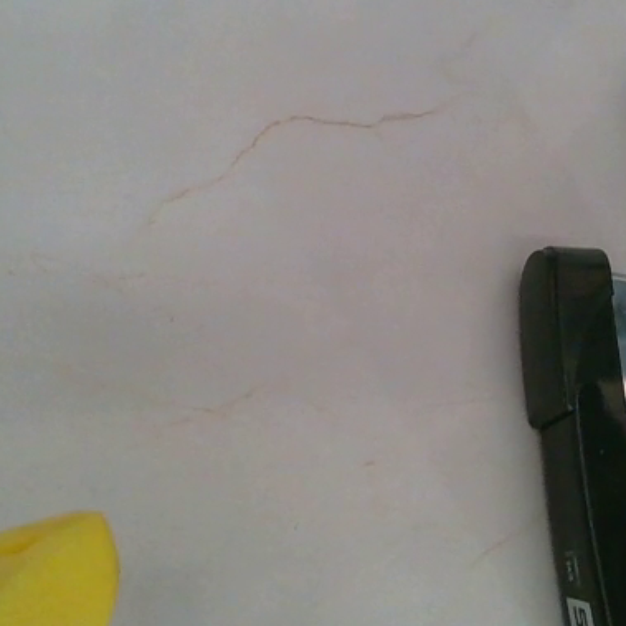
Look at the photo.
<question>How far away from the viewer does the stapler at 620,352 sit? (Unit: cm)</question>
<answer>22.0 cm</answer>
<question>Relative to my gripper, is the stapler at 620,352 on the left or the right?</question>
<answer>right</answer>
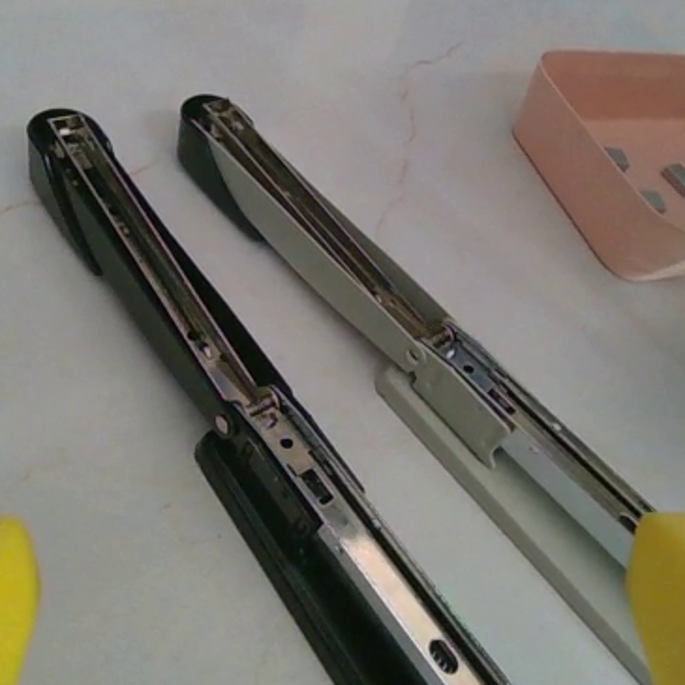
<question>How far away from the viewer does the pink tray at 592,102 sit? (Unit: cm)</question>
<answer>42.2 cm</answer>
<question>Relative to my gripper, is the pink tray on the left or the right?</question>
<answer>right</answer>
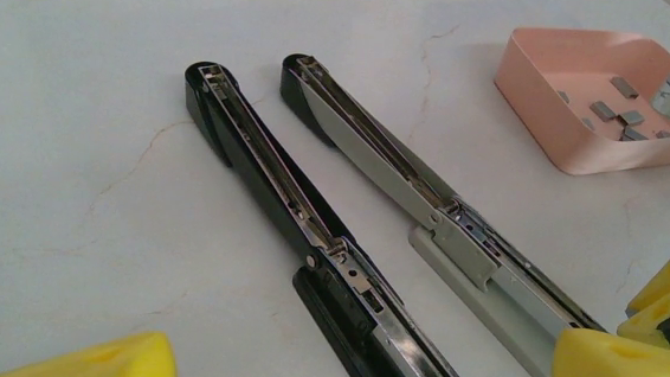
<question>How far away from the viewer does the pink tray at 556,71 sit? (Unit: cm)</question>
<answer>42.9 cm</answer>
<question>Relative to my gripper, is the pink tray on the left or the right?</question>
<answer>right</answer>
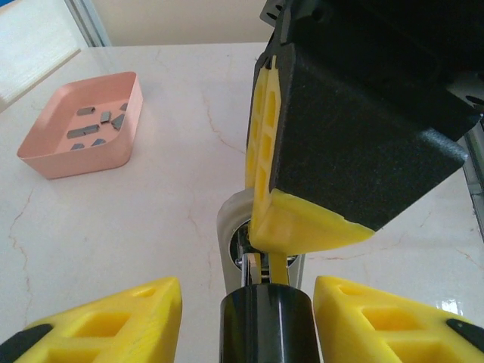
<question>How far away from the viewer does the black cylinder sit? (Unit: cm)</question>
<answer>7.7 cm</answer>
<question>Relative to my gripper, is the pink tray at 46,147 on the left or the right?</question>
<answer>left</answer>
